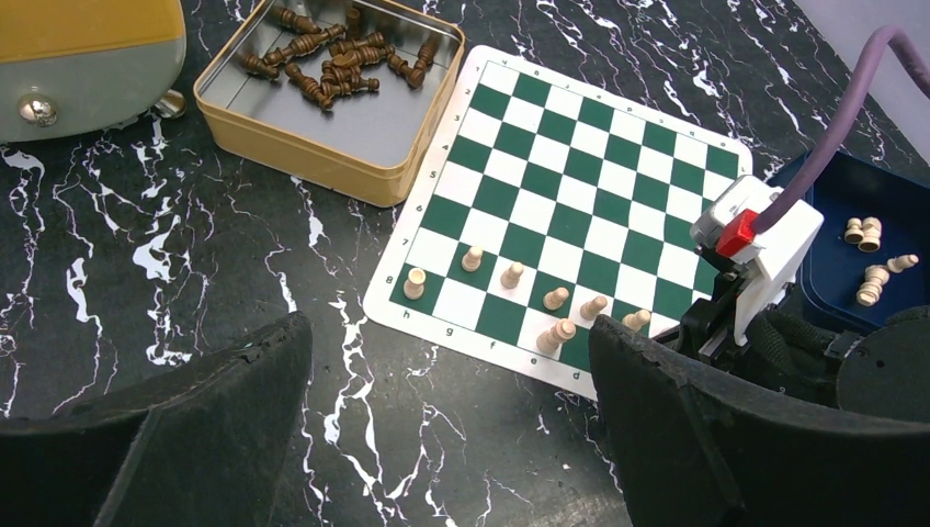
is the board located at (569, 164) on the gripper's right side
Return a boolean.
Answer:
True
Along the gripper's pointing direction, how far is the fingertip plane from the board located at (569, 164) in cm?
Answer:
~30.2 centimetres.
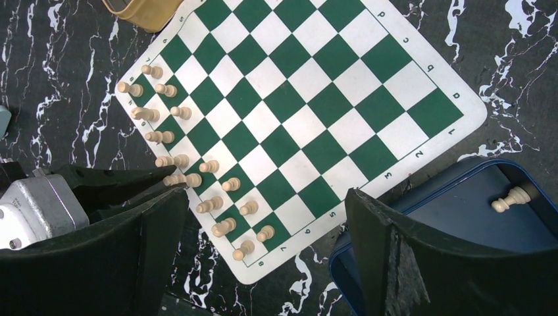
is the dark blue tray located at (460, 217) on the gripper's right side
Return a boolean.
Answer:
True
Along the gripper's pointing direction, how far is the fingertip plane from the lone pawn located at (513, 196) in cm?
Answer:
~5.4 centimetres.
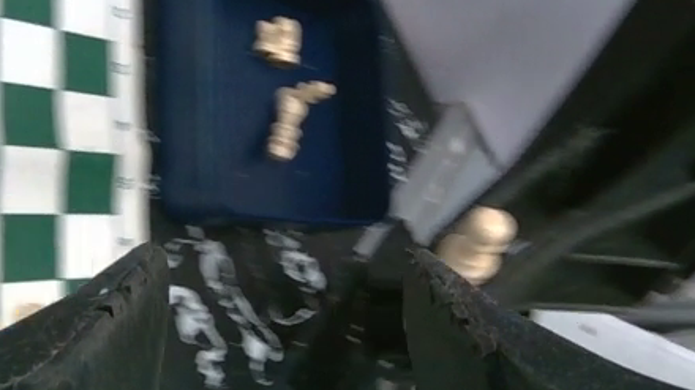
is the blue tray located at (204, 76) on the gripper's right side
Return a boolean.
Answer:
False
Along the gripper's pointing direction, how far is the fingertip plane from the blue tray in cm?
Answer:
~23.2 centimetres.
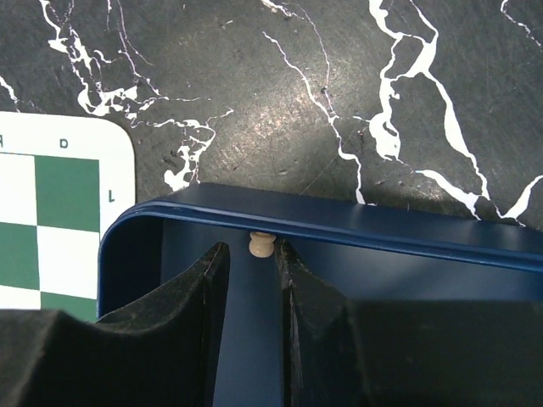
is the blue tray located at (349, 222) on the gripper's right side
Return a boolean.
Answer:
True
